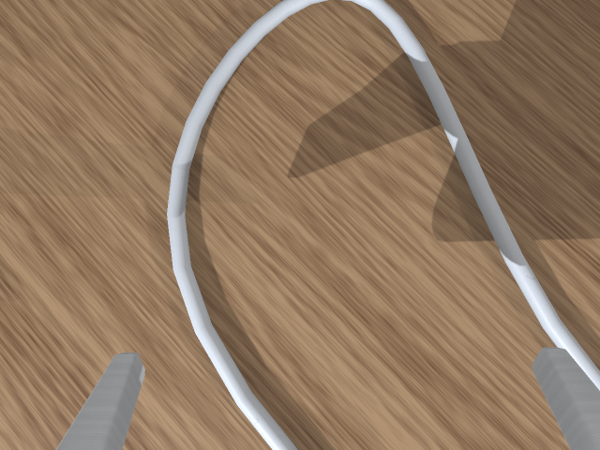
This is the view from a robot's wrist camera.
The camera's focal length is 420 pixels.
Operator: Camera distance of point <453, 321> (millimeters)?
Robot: 158 mm or so.
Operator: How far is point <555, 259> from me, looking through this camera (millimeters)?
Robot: 163 mm from the camera.
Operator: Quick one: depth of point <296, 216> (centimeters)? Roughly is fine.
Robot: It's roughly 17 cm from the lens.
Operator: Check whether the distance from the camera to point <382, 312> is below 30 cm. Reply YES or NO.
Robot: YES
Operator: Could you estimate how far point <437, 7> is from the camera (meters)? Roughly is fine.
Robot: The depth is 0.18 m.
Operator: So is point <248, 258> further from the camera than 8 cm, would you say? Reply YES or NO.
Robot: YES
